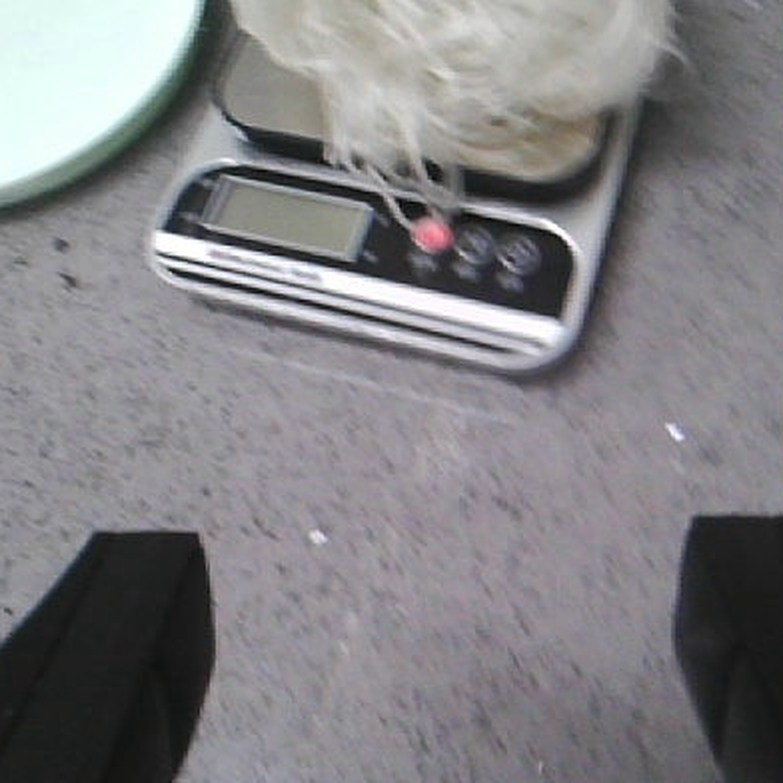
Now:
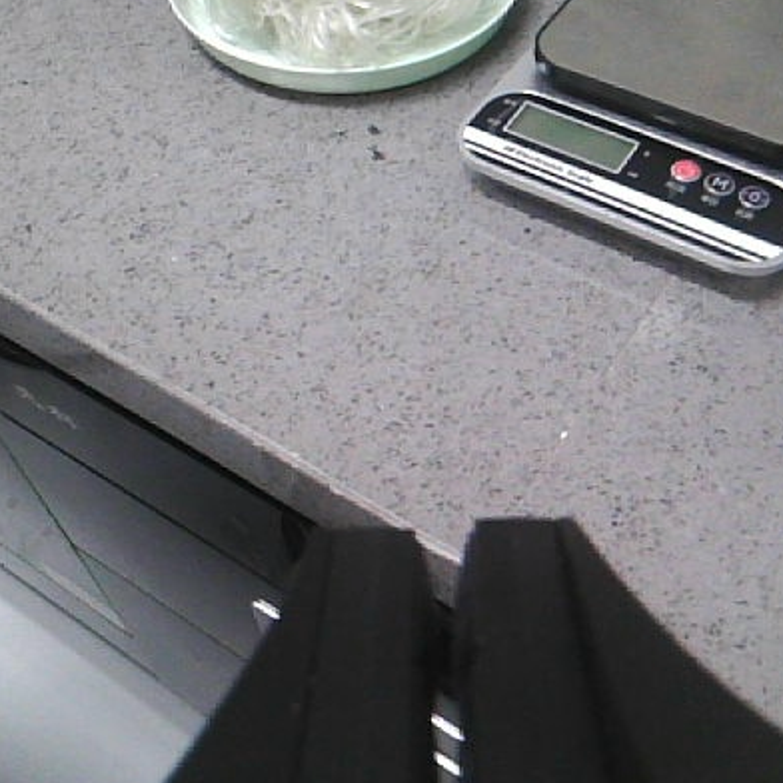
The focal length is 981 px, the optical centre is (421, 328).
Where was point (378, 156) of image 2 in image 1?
[71, 283]
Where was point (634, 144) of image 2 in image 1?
[366, 211]
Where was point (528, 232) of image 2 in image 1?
[269, 353]
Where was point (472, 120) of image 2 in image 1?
[166, 221]
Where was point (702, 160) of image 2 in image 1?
[448, 215]
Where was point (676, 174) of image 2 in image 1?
[422, 244]
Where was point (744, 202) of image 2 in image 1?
[507, 265]
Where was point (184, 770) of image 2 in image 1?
on the gripper
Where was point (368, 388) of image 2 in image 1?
hidden
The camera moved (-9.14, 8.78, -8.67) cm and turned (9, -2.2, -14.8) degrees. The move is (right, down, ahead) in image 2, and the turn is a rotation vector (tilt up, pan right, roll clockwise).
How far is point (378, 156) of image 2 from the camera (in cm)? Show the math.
Match in image 1: (71, 283)
Lens distortion: small
Without the rotation = (71, 283) rotated by (-9, 2.2, 14.8) degrees = (116, 353)
Parallax in x = 116 - 378 = -262 px
Pixels from centre = 116 - 421 = -305 px
Depth = (focal length * move right - pixels from centre * move ahead) / parallax = (981 * (-9.14) - (-305) * (-8.67)) / (-262) = (-8966.34 - 2644.35) / (-262) = -11610.69 / (-262) = 44.3 cm
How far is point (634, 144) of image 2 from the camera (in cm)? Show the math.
Match in image 1: (366, 211)
Lens distortion: small
Without the rotation = (366, 211) rotated by (-9, 2.2, 14.8) degrees = (415, 359)
Parallax in x = 415 - 634 = -219 px
Pixels from centre = 415 - 421 = -6 px
Depth = (focal length * move right - pixels from centre * move ahead) / parallax = (981 * (-9.14) - (-6) * (-8.67)) / (-219) = (-8966.34 - 52.02) / (-219) = -9018.36 / (-219) = 41.2 cm
